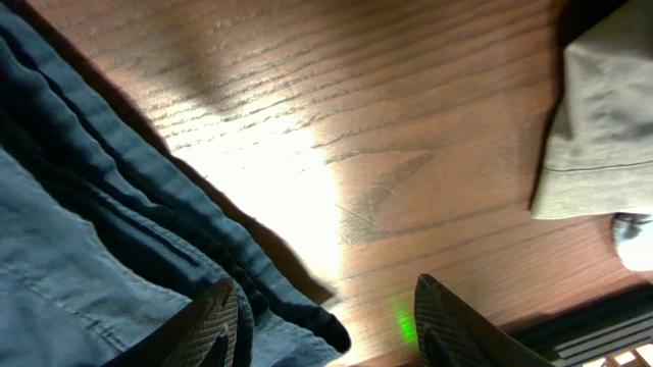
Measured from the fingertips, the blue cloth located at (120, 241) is 97 mm away.
